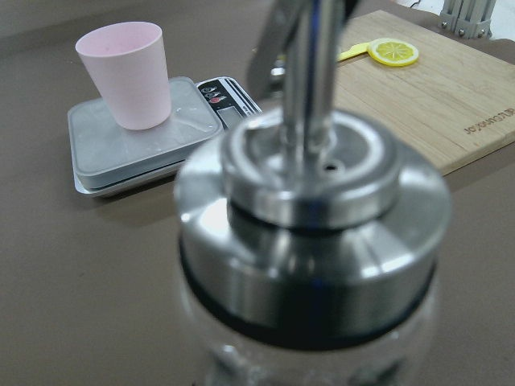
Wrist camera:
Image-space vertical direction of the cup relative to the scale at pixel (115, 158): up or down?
Up
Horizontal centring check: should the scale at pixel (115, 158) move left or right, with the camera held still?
Right
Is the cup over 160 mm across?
Nope
